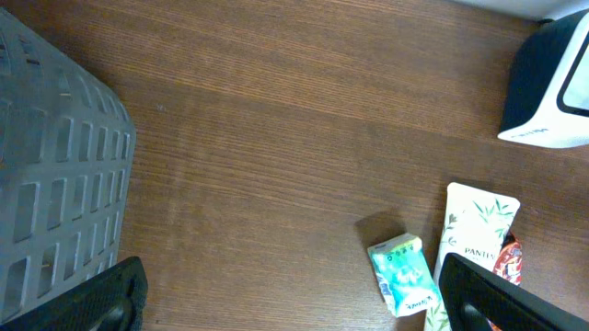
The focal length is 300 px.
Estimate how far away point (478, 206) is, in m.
0.316
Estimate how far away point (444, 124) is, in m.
0.336
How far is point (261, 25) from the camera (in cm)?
31.6
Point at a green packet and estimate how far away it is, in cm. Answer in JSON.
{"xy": [409, 291], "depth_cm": 29.7}
